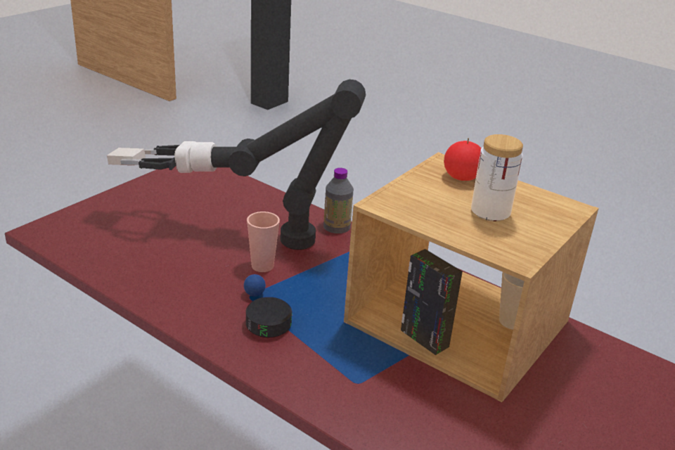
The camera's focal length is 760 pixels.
Of the two, pixel column 619, row 155 and the bottle @ column 338, row 203, which is closest to the camera? The bottle @ column 338, row 203.
When you look at this picture and think about how far things are from the camera, which would you say is nearer, the box @ column 430, row 301 or pixel column 440, row 254? The box @ column 430, row 301.
Tell me: the cup @ column 263, row 240 or pixel column 151, row 346, which is nearer the camera? The cup @ column 263, row 240.
Depth to pixel column 200, row 344, please. About 1.36 m.
Measure how much further back pixel column 192, row 423 is relative to pixel column 320, row 114. About 0.74 m.
